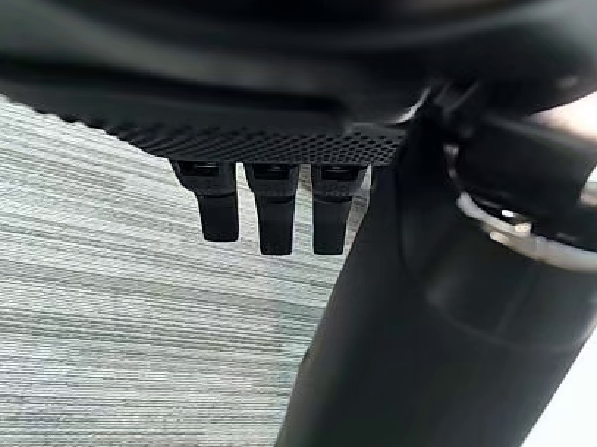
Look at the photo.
Which would the camera see as farther away: the point at (78, 176) or the point at (332, 408)?
Answer: The point at (78, 176).
Which would the camera see as farther away: the point at (418, 381) or the point at (279, 195)?
Answer: The point at (279, 195).
Depth estimate for the point at (342, 356), please.
Answer: Approx. 63 millimeters.
Tell me the distance between the point at (418, 381) and the point at (587, 200).
Answer: Approx. 33 millimeters.
If you stretched a string from the point at (78, 176) straight to the point at (279, 195), how long would it be?
Answer: Approx. 648 millimeters.
Guess how far the point at (587, 200) is from the lens.
Answer: Approx. 58 millimeters.
Could you estimate how far the point at (201, 94) is from the camera?
Answer: Approx. 58 millimeters.
